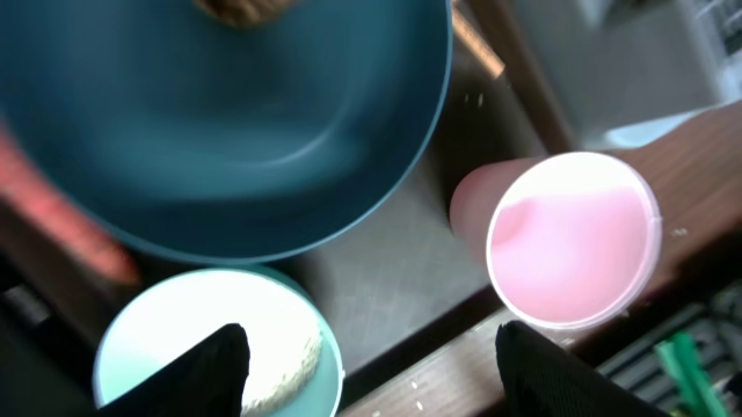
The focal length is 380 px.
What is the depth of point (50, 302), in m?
0.20
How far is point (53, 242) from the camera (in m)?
0.21
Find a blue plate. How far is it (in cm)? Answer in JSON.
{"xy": [227, 138], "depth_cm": 21.2}
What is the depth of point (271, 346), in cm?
23.1
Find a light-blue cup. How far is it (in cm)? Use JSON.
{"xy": [124, 366], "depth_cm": 19.1}
